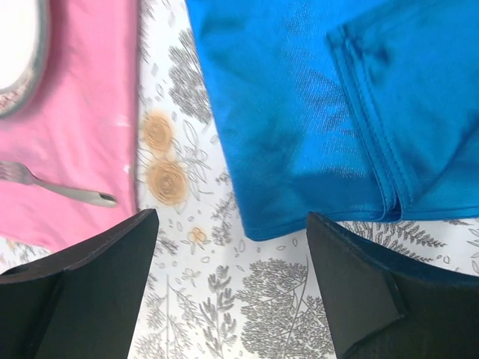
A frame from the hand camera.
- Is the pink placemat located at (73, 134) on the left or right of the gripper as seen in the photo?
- left
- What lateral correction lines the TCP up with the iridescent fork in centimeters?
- left by 23.4 centimeters
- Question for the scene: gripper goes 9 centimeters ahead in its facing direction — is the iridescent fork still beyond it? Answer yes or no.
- yes
